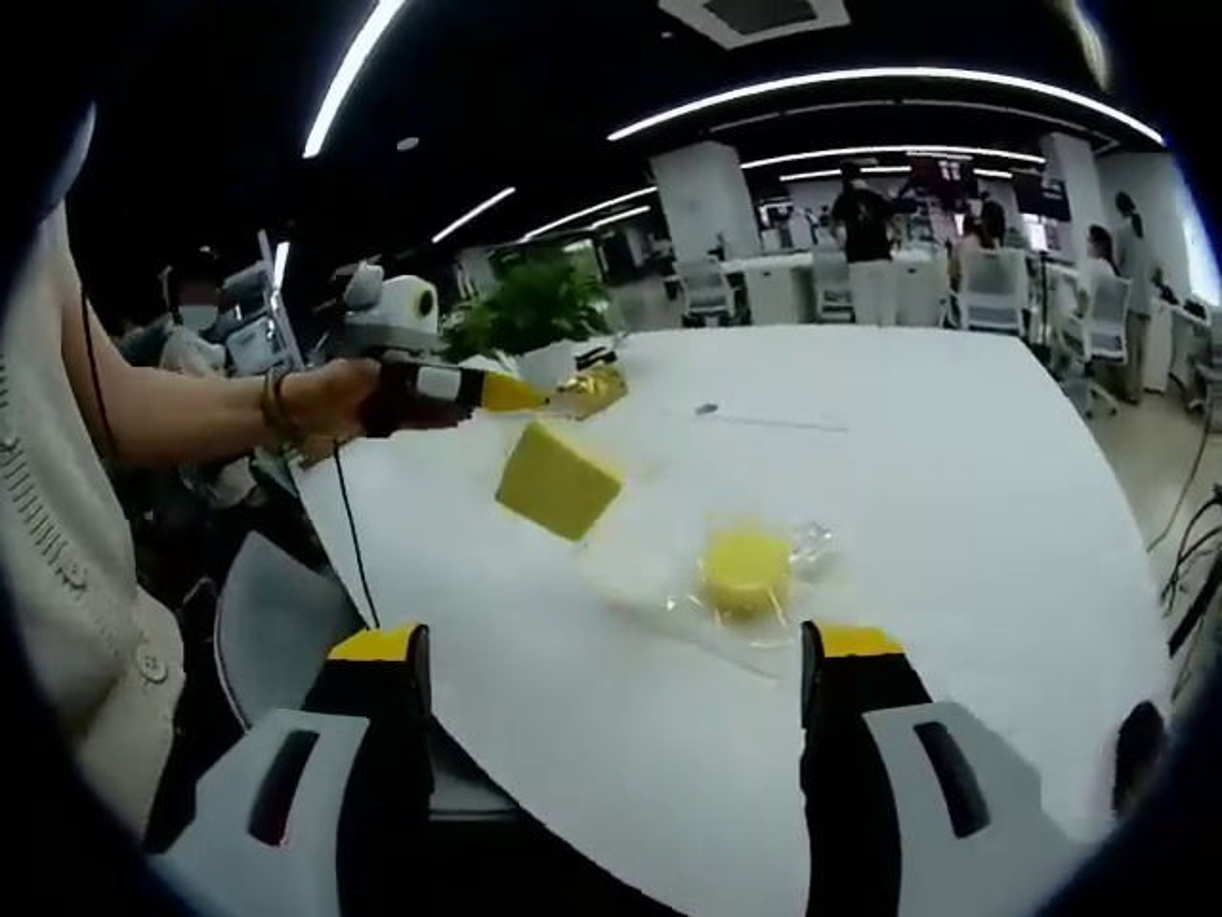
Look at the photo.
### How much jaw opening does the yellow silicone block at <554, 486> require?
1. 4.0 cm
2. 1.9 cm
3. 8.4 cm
3

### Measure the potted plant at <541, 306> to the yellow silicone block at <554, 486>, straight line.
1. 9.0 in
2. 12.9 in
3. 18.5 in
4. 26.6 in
4

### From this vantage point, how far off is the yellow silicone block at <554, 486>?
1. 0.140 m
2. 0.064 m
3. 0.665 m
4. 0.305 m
4

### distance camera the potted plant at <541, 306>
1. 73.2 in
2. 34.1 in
2

